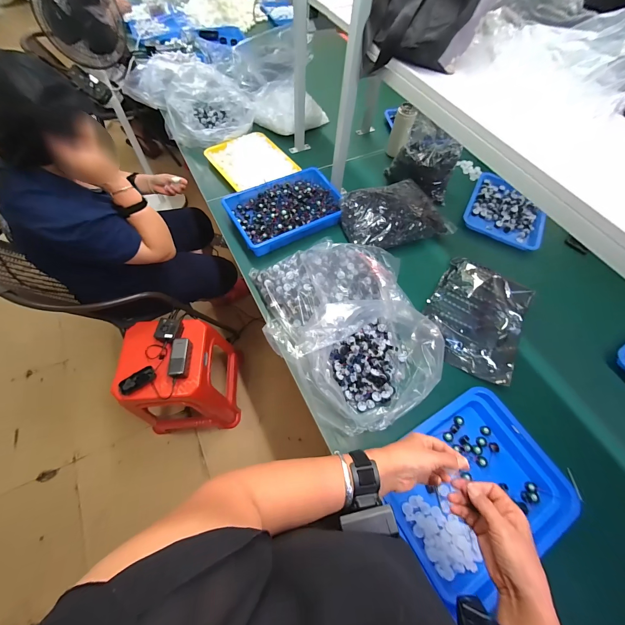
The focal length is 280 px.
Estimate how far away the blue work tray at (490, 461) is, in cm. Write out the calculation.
Endpoints: (422, 422), (544, 554)
Physical size ~ 37.7 cm
Size in the image = sqrt((544 - 422)**2 + (554 - 422)**2) = 180 px
Depth = focal length * physical size / size in the image = 280 * 37.7 / 180 = 58.6 cm
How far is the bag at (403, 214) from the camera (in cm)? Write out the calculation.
Endpoints: (342, 229), (435, 206)
Physical size ~ 31.4 cm
Size in the image = sqrt((435 - 342)**2 + (229 - 206)**2) = 96 px
Depth = focal length * physical size / size in the image = 280 * 31.4 / 96 = 91.6 cm
